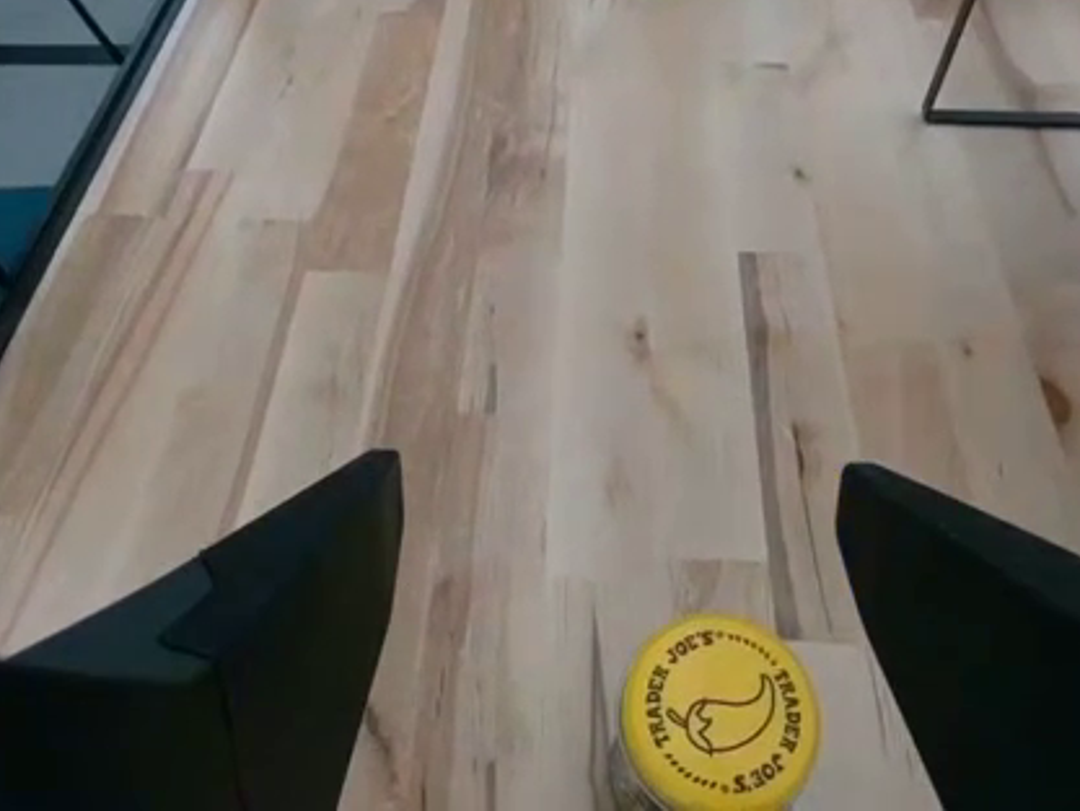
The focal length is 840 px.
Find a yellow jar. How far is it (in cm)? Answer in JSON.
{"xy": [718, 713], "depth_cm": 20.4}
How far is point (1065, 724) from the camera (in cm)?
6.7
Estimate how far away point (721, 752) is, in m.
0.199
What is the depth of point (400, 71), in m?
0.529
